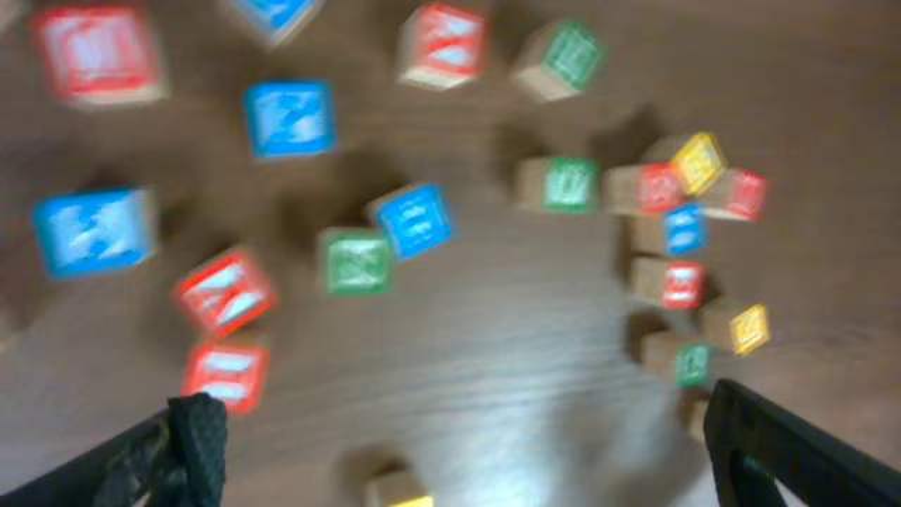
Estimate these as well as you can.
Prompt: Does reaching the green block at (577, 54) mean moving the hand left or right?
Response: Right.

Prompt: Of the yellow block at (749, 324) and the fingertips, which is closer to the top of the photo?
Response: The yellow block at (749, 324).

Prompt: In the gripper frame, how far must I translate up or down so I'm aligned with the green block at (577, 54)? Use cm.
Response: Up by 6.1cm.

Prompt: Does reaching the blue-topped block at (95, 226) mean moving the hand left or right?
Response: Left.

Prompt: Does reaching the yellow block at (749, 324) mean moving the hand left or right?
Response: Right.

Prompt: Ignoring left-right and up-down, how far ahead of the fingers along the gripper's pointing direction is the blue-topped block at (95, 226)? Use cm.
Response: 9.8cm.

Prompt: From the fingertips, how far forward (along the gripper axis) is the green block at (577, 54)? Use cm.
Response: 20.5cm.

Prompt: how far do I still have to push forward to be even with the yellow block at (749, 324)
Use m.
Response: 0.214m.

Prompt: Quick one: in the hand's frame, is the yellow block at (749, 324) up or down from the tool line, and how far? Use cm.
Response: Down by 12.6cm.

